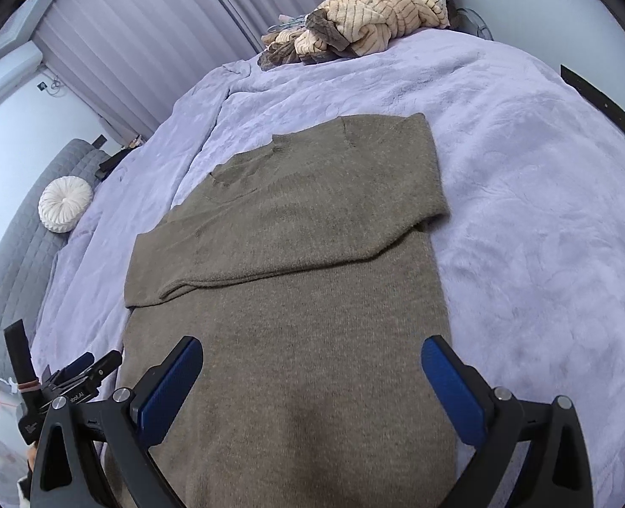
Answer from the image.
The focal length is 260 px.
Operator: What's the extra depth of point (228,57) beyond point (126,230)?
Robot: The gap is 81.1 cm.
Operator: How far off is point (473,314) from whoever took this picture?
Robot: Maybe 13.8 cm.
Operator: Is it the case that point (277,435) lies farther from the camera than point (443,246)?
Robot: no
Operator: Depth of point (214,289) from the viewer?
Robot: Close to 27.1 cm.
